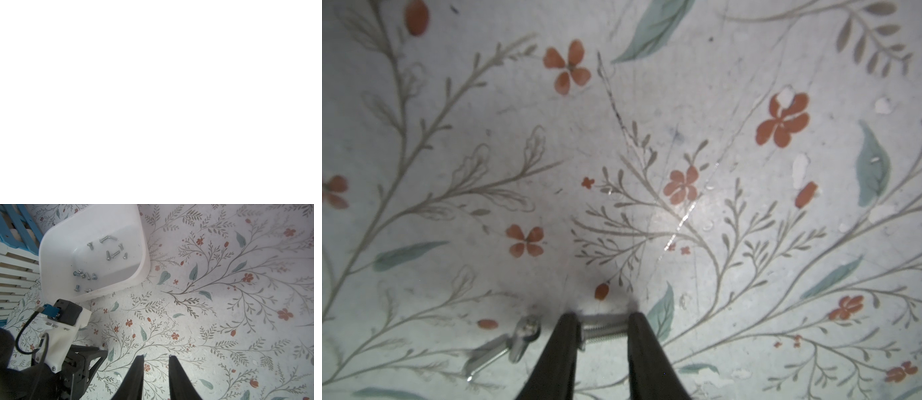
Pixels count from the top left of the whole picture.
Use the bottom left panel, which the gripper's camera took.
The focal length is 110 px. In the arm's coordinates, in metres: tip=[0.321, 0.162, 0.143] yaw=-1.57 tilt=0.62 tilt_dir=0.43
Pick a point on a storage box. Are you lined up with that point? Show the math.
Storage box: at (136, 275)
Spot straight below the gripper: (175, 332)
Offset right in the picture ~ -0.053 m
Offset up in the picture ~ 0.095 m
Picture right, in the arm's axes = (cos(yaw), sin(yaw)) = (cos(-1.57), sin(-1.57)) = (0.001, -1.000)
Picture up, in the arm's axes = (-sin(yaw), cos(yaw)) = (1.000, 0.001)
Move = offset right * picture right + offset up * picture up = -0.053 * (0.001, -1.000) + 0.095 * (1.000, 0.001) = (0.095, 0.053) m
Goal = tip + move = (0.321, 0.162) + (0.095, 0.053) = (0.416, 0.215) m
Length of the move = sqrt(0.095**2 + 0.053**2) = 0.109 m
Lined up (within 0.02 m)? 0.109 >= 0.02, so no
